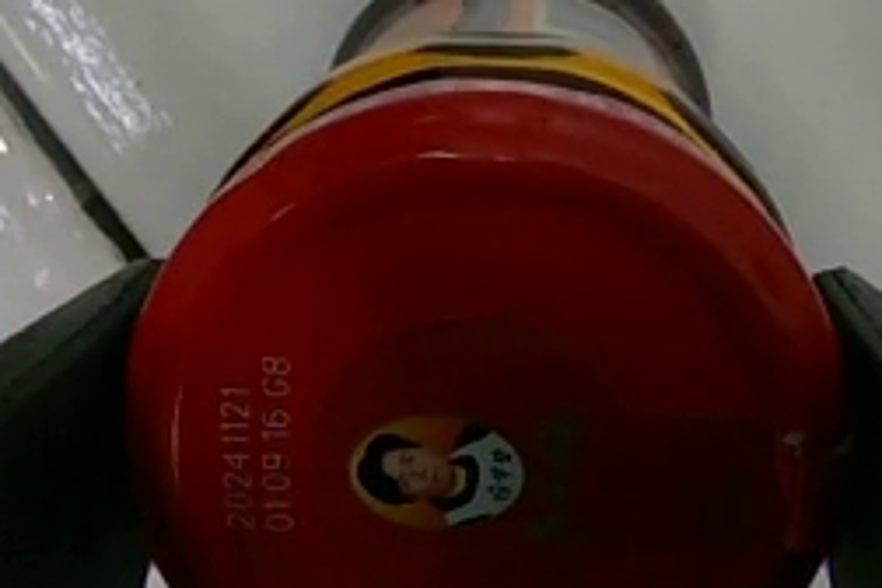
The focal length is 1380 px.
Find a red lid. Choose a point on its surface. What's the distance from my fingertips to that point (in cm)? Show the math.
Where the fingertips would meet: at (491, 300), depth: about 14.9 cm
Red lid: at (488, 299), depth: about 11.8 cm
Ahead = object depth - fingertip depth = 11.8 - 14.9 = -3.1 cm
Right of the fingertips: about 0.1 cm
Down from the fingertips: about -0.4 cm
Total distance = sqrt(ahead^2 + right^2 + down^2) = sqrt((-3.1)^2 + 0.1^2 + (-0.4)^2) = 3.1 cm
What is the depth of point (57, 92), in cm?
25.1
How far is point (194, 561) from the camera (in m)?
0.12
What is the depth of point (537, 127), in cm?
11.6
